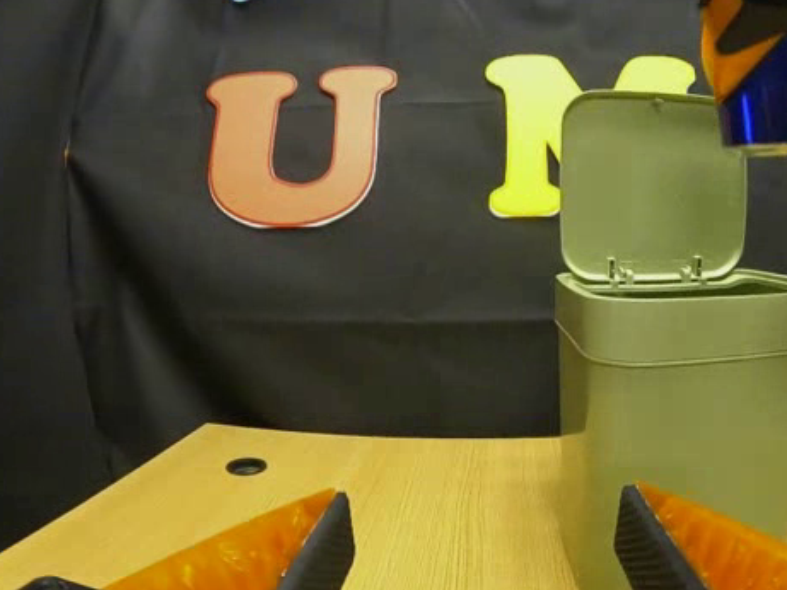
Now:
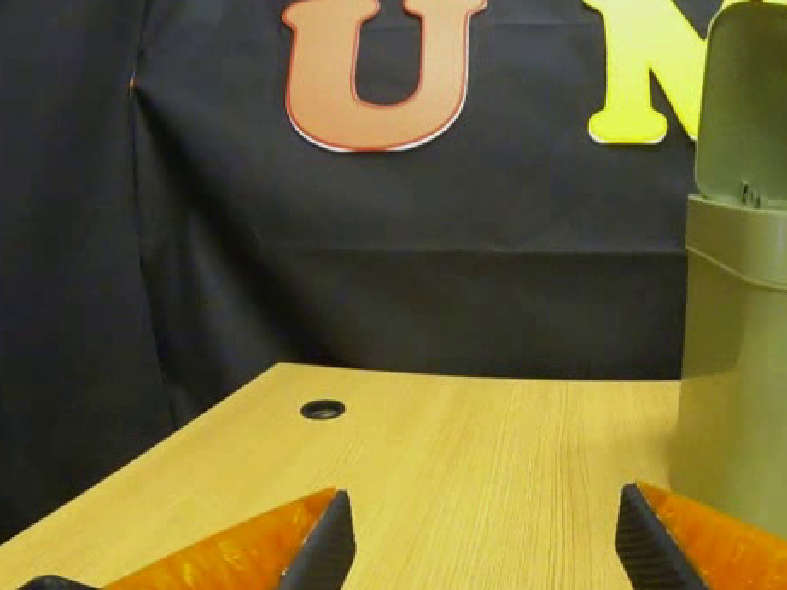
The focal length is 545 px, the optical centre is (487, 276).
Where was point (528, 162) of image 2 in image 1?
[433, 237]
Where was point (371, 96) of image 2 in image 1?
[287, 174]
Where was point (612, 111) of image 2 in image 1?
[511, 186]
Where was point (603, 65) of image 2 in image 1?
[504, 142]
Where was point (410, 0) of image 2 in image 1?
[326, 79]
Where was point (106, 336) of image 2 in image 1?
[45, 395]
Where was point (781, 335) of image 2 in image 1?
[629, 406]
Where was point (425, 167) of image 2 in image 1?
[338, 243]
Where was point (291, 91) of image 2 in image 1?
[213, 167]
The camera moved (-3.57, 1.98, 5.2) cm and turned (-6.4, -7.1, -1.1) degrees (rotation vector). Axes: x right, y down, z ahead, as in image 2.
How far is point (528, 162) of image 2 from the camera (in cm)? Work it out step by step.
In image 1: (433, 237)
Lens distortion: too large to triangulate
Depth ≈ 71.6 cm
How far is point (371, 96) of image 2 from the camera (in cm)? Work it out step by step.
In image 1: (287, 174)
Lens distortion: too large to triangulate
Depth ≈ 71.0 cm
